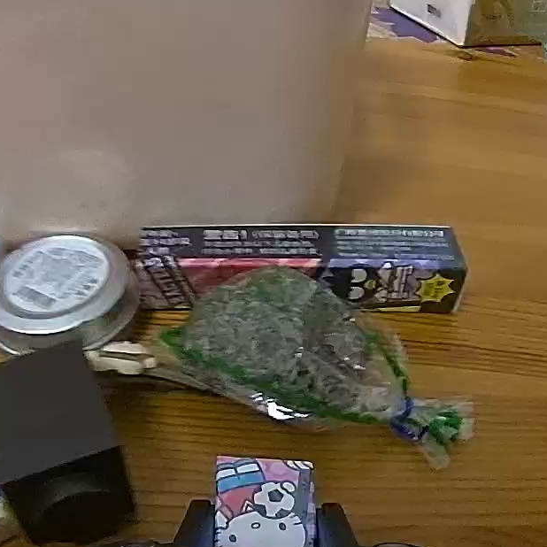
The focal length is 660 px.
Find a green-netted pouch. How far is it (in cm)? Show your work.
Position in the image: (301, 357)
Endpoints: (193, 304), (471, 422)
Size in the image = √((471 − 193)² + (422 − 304)²) = 302 px
Actual size ≈ 9.0 cm
Distance from the camera = focal length × actual size / size in the image = 660 × 9.0 / 302 = 19.7 cm
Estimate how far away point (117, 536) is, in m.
0.170
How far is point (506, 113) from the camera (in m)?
0.354
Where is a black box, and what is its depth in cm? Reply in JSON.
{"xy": [53, 445], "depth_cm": 15.2}
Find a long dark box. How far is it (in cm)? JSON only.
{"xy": [310, 268], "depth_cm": 21.3}
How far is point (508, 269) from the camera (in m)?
0.254
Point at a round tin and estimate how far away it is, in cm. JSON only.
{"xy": [57, 295], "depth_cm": 20.3}
